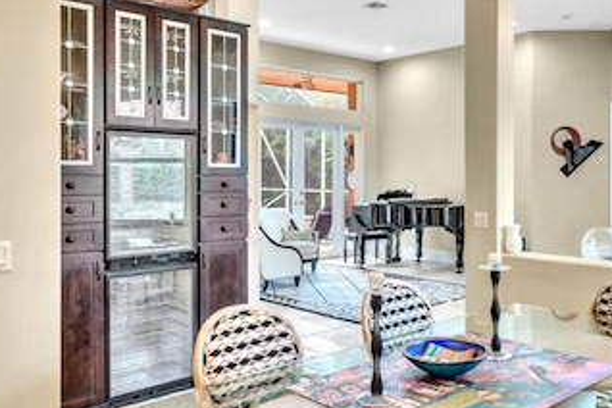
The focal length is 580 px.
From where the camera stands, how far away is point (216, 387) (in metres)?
2.07

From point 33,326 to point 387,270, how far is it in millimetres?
6756

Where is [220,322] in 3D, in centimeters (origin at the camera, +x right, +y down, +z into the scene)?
(-31, 44, 222)

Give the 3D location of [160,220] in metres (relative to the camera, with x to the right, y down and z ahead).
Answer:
(-0.83, 0.09, 3.53)

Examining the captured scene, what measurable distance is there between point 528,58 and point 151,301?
6.65 metres

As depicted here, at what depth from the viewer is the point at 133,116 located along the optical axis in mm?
3316

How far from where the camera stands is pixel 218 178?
144 inches

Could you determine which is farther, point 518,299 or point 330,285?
point 330,285

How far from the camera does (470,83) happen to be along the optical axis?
3.93 m

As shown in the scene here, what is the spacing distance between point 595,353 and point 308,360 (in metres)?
1.14

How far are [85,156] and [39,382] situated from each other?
3.95 ft

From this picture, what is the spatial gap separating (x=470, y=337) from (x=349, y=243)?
28.5 ft

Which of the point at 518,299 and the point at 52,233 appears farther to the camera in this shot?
the point at 518,299

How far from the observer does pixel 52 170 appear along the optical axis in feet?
8.07

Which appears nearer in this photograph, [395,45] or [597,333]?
[597,333]

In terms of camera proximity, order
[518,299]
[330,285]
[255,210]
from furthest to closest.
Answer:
[330,285], [255,210], [518,299]

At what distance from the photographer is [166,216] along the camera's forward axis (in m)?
3.54

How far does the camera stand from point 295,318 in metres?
5.84

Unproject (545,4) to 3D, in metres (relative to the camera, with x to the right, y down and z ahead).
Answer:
(2.82, -2.34, 6.49)

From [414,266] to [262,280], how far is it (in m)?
2.94

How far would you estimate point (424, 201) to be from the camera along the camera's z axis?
9.16 m

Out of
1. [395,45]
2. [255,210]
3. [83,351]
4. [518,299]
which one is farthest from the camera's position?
[395,45]

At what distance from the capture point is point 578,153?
305 inches
